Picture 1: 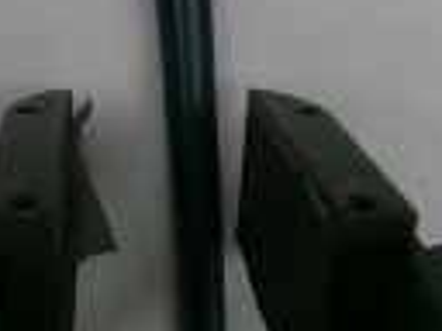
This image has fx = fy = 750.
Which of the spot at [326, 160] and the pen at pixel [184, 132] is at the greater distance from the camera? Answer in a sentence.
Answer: I'd go with the pen at pixel [184, 132].
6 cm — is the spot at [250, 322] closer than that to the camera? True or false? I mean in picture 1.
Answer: False
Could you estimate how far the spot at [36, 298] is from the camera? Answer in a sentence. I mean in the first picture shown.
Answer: It's about 7.0 cm away.
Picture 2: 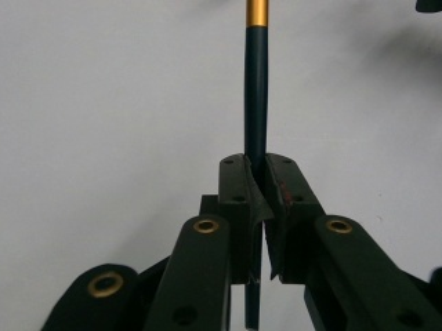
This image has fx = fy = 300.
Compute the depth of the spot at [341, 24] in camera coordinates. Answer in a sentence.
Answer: I'd say 30.1 cm.
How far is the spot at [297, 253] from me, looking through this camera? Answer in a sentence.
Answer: That's 7.2 cm.
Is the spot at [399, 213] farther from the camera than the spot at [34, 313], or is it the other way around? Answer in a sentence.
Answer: The spot at [399, 213] is further.
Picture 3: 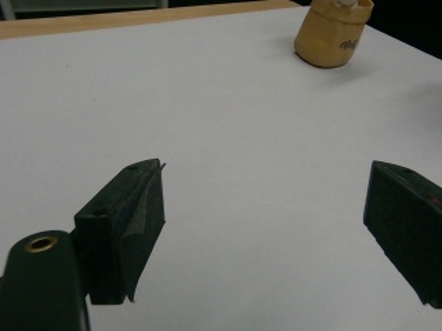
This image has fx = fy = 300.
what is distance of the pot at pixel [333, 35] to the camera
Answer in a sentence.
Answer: I'd estimate 36.0 cm.
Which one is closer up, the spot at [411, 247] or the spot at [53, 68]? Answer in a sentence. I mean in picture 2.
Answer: The spot at [411, 247] is the nearer one.
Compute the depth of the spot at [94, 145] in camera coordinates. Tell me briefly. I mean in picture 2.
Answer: 19.4 cm, roughly.
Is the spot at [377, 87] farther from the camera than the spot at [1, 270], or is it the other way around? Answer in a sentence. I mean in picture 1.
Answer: The spot at [377, 87] is further away.
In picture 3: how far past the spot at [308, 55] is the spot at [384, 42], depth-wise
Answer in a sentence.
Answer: It's 12.5 cm farther away.
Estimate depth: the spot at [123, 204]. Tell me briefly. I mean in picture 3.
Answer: 6.9 cm or so.
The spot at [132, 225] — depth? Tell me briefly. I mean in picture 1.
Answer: About 11.4 cm from the camera.
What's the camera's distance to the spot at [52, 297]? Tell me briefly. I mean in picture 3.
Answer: About 5.0 cm.
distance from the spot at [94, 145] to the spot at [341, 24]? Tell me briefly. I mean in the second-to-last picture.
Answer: About 26.5 cm apart.
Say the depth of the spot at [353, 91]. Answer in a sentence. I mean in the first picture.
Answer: That's 11.8 cm.
